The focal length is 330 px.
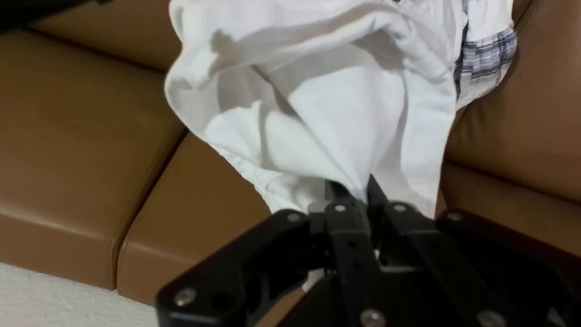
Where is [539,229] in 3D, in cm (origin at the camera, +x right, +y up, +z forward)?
(53.6, -14.1, 72.4)

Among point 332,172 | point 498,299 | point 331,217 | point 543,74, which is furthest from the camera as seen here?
point 543,74

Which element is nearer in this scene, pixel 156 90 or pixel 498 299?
pixel 498 299

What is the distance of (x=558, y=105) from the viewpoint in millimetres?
725

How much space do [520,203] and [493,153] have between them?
0.431 feet

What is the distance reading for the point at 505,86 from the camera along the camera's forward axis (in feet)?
2.369

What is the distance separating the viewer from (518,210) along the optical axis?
760 millimetres

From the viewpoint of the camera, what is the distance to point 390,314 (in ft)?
0.233

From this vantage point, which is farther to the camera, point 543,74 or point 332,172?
point 543,74

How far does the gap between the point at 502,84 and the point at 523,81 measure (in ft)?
0.129

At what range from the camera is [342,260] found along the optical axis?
0.091 m

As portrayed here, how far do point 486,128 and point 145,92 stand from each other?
78.0 cm

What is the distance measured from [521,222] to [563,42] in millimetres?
377

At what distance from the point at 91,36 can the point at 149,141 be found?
13.21 inches

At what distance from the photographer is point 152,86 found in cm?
75.6

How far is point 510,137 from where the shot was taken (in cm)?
78.1

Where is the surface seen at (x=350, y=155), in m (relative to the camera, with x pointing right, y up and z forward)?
(0.027, 0.004, 0.156)

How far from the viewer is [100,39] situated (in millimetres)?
759

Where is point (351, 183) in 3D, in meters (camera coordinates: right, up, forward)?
(0.027, -0.009, 0.151)

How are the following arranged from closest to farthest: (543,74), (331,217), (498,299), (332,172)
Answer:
(498,299)
(331,217)
(332,172)
(543,74)

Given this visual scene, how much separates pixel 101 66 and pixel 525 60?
3.032 ft

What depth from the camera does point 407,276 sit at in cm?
9.5
